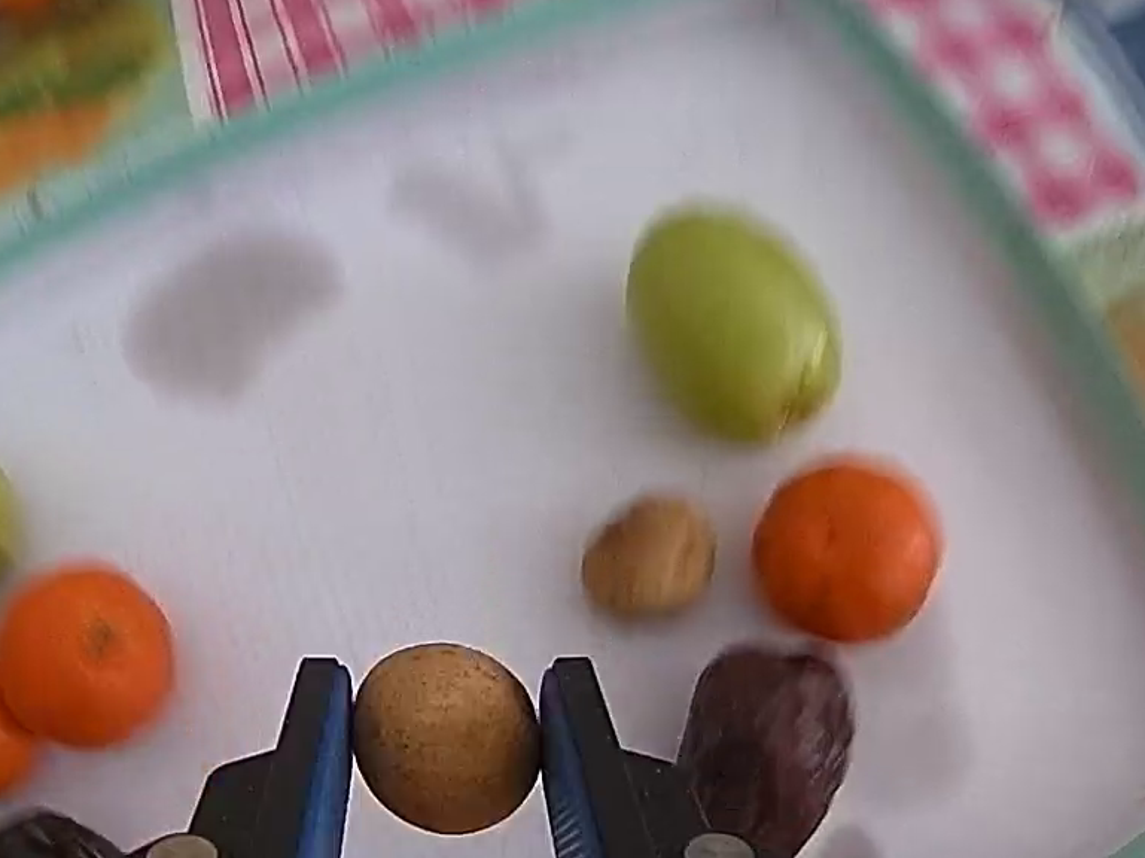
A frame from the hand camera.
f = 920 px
Q1. Suppose the walnut at [646, 554] gets towed away from the orange at [841, 547]. Which side of the walnut at [646, 554] is at the front, left or right?
A1. left

Q2. Is the dark date at [767, 750] neither left of the centre nor in the exact middle of the photo?
A2. yes

Q3. To approach the round brown speckled fruit at [445, 736] from the side facing the walnut at [646, 554], do I come in from the left or right, in the camera view?
A3. right

Q4. If the camera panned left, would the orange at [841, 547]'s distance from the centre of the view grow?
A4. yes

Q5. A robot reported the round brown speckled fruit at [445, 736] as the more distant object compared with the walnut at [646, 554]. Was that report accurate?
A5. no

Q6. Sweeping across the picture rightward, which of the dark date at [767, 750] or the round brown speckled fruit at [445, 736] gets touched first?
A6. the round brown speckled fruit

